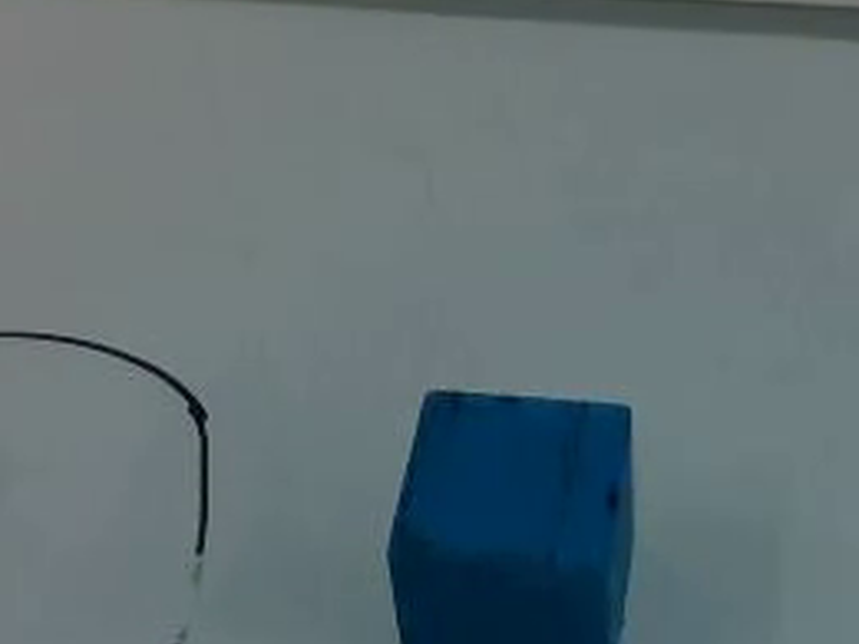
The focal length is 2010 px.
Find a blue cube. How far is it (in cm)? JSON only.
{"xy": [510, 533], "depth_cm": 43.7}
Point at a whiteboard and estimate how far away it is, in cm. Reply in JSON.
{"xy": [328, 209], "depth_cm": 59.1}
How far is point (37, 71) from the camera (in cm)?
64.1
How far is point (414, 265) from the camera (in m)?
0.57
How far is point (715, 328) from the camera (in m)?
0.55
